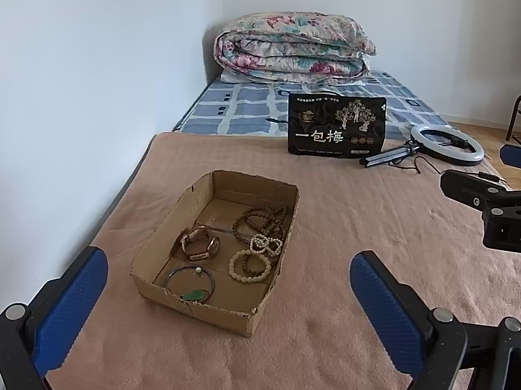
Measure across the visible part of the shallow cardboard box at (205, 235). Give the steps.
Physical size ≈ 18.5 cm
Opposite edges: (163, 219), (281, 266)
Apparent size = √((281 − 163)² + (266 − 219)²) = 127 px
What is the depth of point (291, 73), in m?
1.260
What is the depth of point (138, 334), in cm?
31.8
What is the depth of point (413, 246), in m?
0.408
